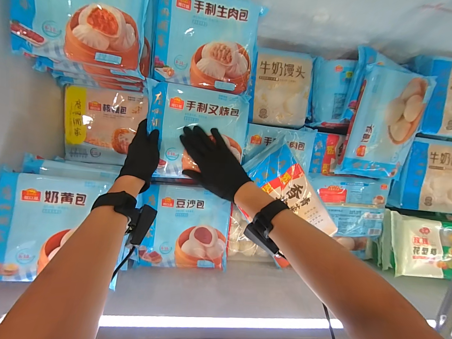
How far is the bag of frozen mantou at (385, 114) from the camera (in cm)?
54.2
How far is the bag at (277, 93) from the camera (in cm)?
59.2
